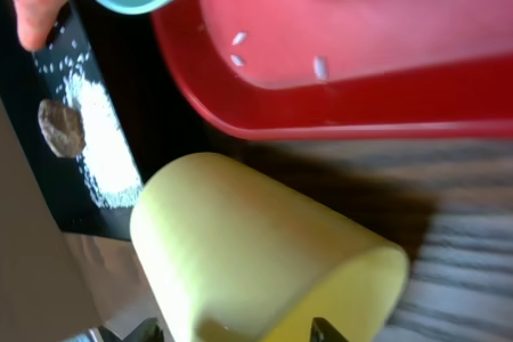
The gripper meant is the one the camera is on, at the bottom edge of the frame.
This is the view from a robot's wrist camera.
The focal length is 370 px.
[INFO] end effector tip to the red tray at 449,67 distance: 8.3 cm
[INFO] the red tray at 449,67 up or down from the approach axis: up
